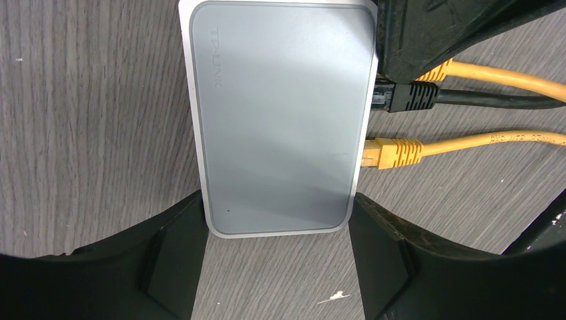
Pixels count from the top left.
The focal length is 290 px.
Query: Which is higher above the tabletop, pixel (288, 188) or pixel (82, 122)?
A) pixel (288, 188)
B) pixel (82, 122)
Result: A
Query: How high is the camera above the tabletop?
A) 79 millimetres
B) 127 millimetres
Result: B
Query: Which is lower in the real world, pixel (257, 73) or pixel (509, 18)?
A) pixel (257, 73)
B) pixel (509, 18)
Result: A
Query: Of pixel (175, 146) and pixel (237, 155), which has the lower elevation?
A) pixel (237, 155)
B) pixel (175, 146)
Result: B
